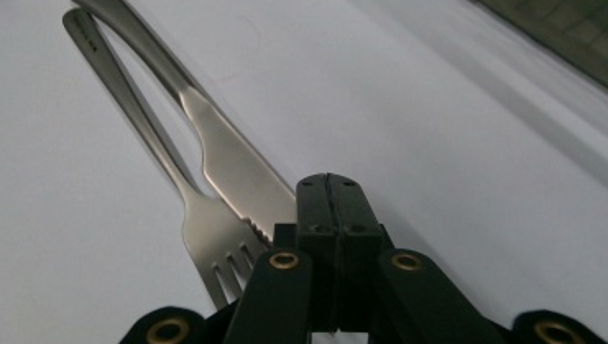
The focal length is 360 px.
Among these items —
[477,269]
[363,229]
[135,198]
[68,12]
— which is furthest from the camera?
[68,12]

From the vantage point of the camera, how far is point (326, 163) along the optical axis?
136mm

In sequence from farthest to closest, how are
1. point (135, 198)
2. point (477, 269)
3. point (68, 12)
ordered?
point (68, 12)
point (135, 198)
point (477, 269)

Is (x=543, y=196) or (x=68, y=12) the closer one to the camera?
(x=543, y=196)

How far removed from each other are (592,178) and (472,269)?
0.053 m

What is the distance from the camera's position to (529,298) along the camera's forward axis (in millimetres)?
112

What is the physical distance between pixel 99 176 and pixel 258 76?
0.257ft

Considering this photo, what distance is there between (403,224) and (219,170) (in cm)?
7.1

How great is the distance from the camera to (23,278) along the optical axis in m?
0.128

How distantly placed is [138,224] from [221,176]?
1.41 inches

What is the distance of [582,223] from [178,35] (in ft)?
0.585

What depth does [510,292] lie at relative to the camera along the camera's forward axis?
4.45 inches

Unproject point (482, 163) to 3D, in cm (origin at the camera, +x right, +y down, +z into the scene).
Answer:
(6.4, -0.3, 13.0)

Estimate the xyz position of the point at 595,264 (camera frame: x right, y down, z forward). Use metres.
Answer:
(0.091, 0.029, 0.114)

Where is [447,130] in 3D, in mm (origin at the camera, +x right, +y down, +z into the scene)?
(54, -15, 137)

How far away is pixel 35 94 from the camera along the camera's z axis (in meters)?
0.162

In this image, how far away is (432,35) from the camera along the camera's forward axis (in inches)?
6.08

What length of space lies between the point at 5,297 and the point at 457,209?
0.546 ft

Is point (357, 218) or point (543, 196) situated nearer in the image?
point (357, 218)

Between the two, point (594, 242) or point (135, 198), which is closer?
point (594, 242)

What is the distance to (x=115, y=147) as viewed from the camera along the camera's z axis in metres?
0.147

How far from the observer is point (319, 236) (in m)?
0.074

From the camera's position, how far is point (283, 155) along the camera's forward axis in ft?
0.455
